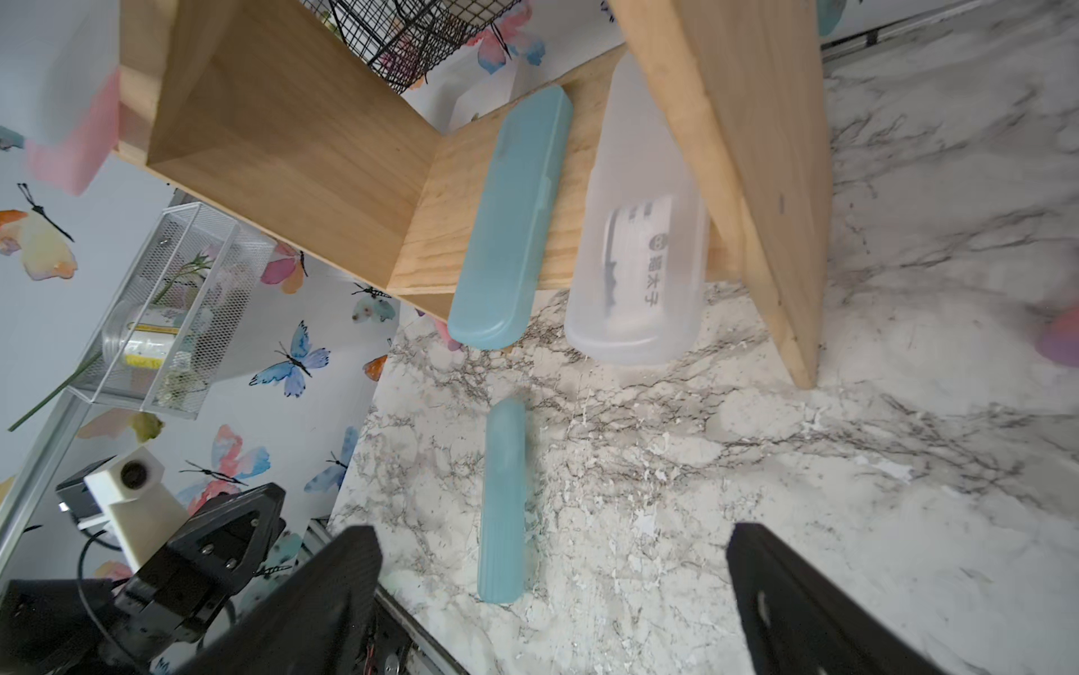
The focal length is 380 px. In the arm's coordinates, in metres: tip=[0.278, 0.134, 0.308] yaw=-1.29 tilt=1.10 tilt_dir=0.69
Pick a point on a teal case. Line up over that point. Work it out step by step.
Teal case: pixel (503, 259)
Where the gripper would land: (773, 555)
Offset right in the picture ≈ -0.096 m
Offset up in the picture ≈ 0.181 m
Picture right, in the arm's axes = (cos(yaw), sin(yaw)) = (cos(-1.29), sin(-1.29)) = (0.277, -0.961)
Picture up, in the arm's axes = (-sin(yaw), cos(yaw)) = (0.961, 0.277)
Move = offset right * picture right + offset up * picture up = -0.096 * (0.277, -0.961) + 0.181 * (0.961, 0.277) = (0.147, 0.142) m
Goal = tip + move = (0.278, 0.134) + (0.147, 0.142) = (0.425, 0.276) m
Distance to move = sqrt(0.147^2 + 0.142^2) = 0.204 m
Lined up to begin with (within 0.02 m)? 0.204 >= 0.02, so no
